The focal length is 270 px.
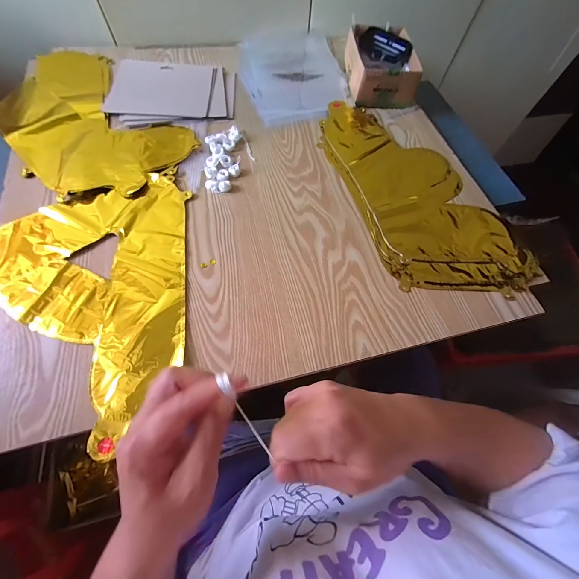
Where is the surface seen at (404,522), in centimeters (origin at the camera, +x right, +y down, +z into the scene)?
(9.2, 18.7, 22.0)

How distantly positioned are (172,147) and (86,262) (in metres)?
0.261

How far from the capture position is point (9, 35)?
2.294 ft

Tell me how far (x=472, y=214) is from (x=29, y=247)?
0.694 metres

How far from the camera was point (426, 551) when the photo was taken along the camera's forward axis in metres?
0.197

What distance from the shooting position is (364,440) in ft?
0.605

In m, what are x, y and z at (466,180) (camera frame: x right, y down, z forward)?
(0.331, -0.204, 0.514)

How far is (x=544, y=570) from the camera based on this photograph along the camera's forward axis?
0.175 metres

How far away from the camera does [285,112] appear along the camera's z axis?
0.576 meters

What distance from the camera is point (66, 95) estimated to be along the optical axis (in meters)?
0.551

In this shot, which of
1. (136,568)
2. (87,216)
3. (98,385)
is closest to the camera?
(136,568)

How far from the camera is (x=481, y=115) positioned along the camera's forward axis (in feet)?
4.303

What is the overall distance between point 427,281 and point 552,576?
0.308 m

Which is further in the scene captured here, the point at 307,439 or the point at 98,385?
the point at 98,385

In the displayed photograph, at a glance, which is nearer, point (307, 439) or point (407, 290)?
point (307, 439)

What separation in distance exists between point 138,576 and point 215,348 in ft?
0.680

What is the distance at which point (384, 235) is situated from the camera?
0.444 metres

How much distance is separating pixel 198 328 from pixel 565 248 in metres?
1.082

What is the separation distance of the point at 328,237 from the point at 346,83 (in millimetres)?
448

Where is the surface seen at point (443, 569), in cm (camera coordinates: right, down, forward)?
(10.4, 18.8, 18.4)

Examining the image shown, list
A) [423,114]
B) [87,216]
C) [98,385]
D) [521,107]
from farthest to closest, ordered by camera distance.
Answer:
[521,107], [423,114], [87,216], [98,385]

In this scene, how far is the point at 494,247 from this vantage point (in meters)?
0.447
